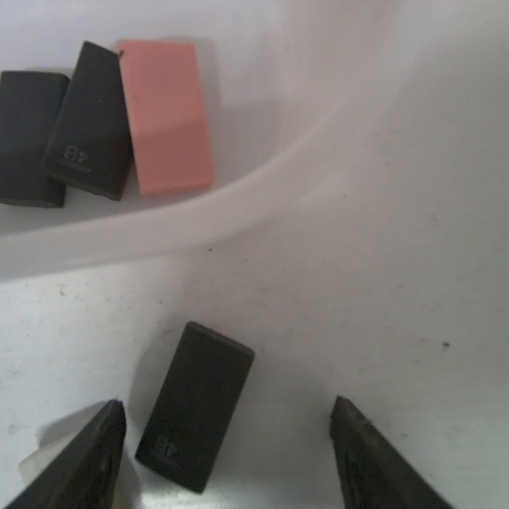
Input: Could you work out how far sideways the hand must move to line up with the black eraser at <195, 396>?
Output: From here, 0.4 in to the left.
